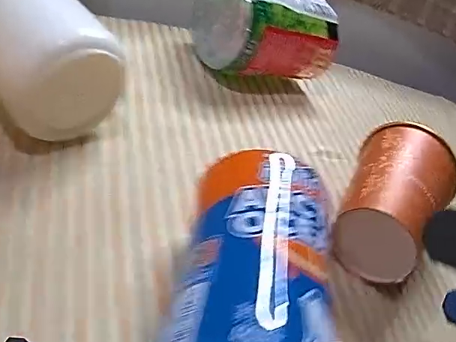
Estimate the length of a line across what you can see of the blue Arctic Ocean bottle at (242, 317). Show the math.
Real size ~ 5.6 cm
Edge pixels: (165, 312), (333, 323)
Size in the image = sqrt((333 - 165)**2 + (323 - 312)**2) = 168 px
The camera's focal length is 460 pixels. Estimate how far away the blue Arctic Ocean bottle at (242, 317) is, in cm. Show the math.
Depth = focal length * real size / size in the image = 460 * 5.6 / 168 = 15.3 cm
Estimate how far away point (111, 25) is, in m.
0.36
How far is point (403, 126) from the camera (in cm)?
25.2
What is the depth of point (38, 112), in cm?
22.1
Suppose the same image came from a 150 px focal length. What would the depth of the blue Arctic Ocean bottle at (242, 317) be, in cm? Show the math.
Depth = focal length * real size / size in the image = 150 * 5.6 / 168 = 5.0 cm
